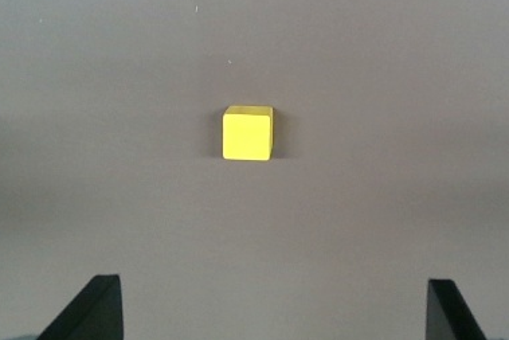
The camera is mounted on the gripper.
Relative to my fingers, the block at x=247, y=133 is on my left.
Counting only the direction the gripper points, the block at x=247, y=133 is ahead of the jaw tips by 382 mm.
